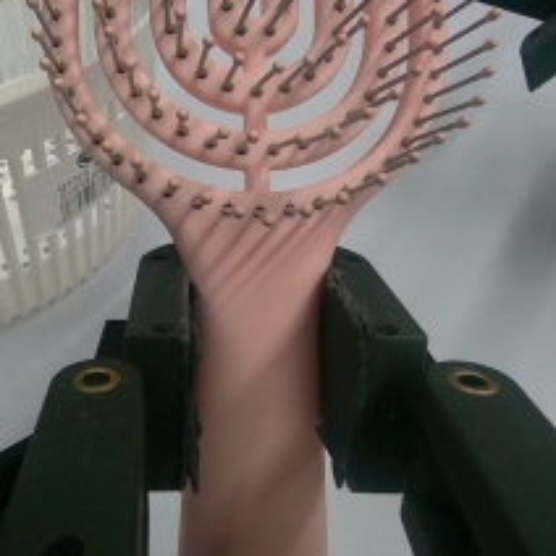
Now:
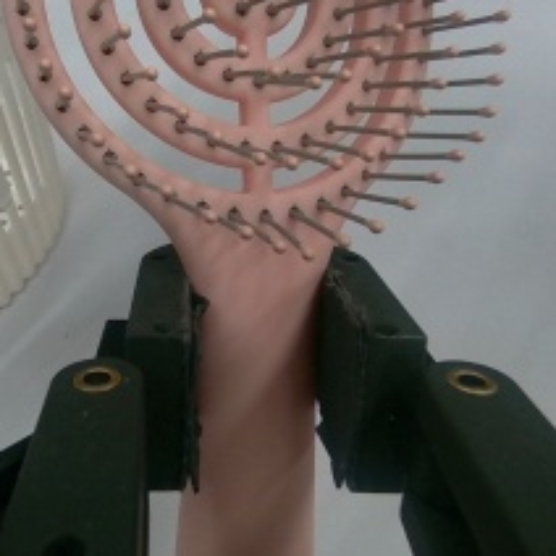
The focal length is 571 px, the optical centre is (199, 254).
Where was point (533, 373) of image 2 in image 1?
[540, 358]
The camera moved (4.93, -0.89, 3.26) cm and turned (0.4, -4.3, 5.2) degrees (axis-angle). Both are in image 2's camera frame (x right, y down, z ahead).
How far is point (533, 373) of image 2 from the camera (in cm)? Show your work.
Same point in image 1: (540, 358)
Lens distortion: small
Without the rotation = (540, 358) rotated by (-0.4, 4.3, -5.2) degrees = (610, 333)
Shift in x = 610 − 533 = 77 px
Pixels from centre = 610 − 199 = 411 px
Depth = (focal length × move right − pixels from centre × move ahead) / shift = (571 × 4.93 − 411 × 3.26) / 77 = (2815.03 − 1339.86) / 77 = 1475.17 / 77 = 19.2 cm
